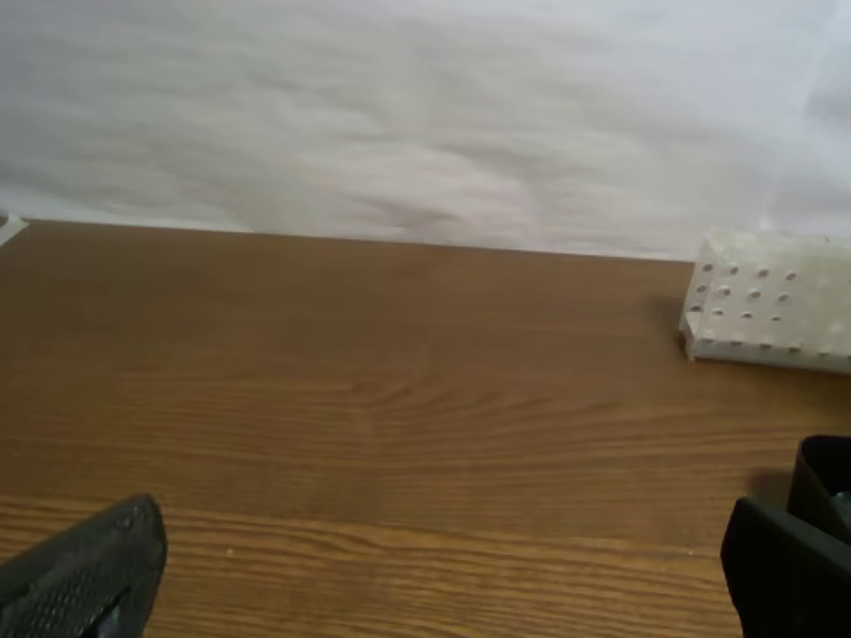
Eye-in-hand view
[request] How far are the gripper fingertips from the white perforated plastic rack at (804, 302)? Measure in millimetres. Roughly is fine. Reply in plain English.
[reply] 441 mm in a straight line.
